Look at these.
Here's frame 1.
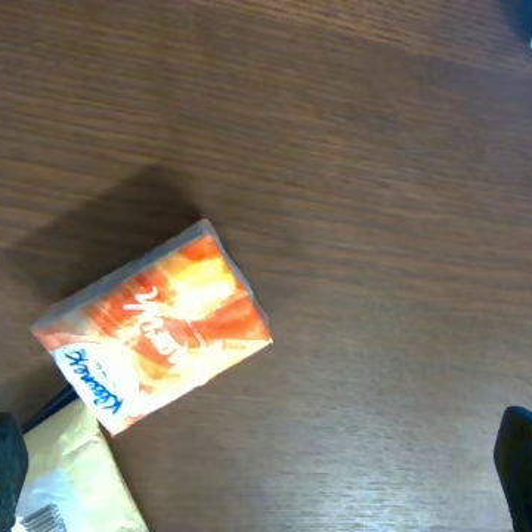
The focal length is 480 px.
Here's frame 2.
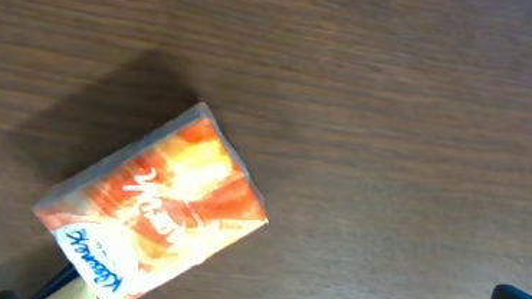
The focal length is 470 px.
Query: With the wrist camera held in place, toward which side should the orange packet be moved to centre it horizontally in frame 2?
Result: right
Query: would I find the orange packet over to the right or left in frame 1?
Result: left
